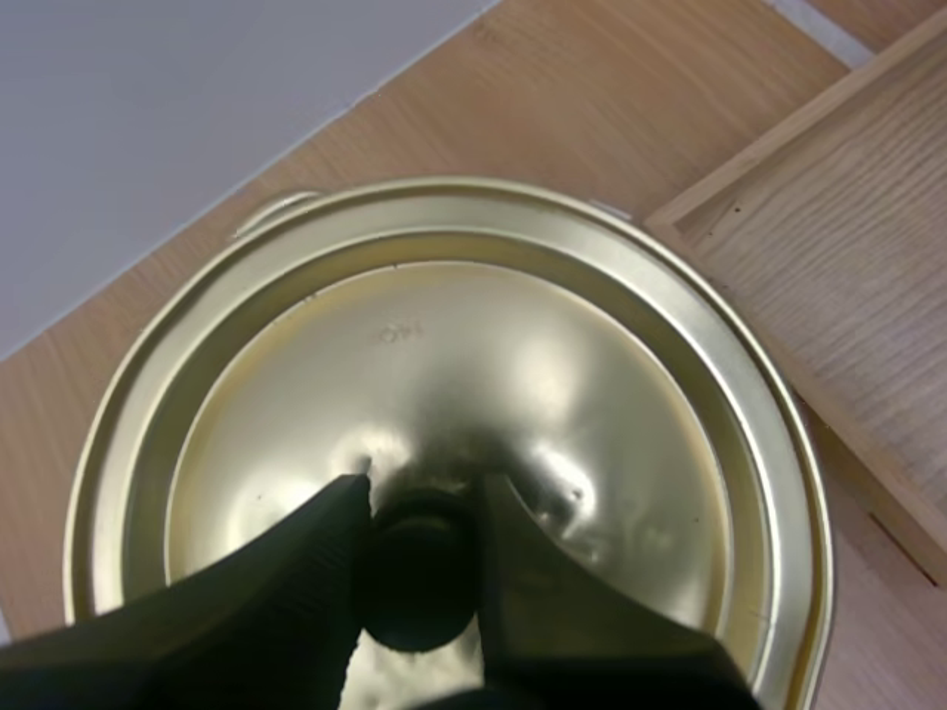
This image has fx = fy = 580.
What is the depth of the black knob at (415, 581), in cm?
10.7
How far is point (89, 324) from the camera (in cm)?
27.9
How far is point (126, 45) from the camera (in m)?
0.311
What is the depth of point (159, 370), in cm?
13.5
